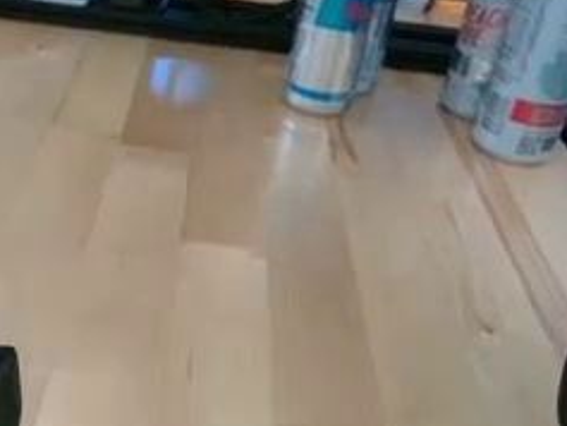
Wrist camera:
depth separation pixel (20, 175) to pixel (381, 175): 8cm
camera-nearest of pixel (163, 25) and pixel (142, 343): pixel (142, 343)
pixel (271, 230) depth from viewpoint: 45cm
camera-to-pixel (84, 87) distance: 57cm
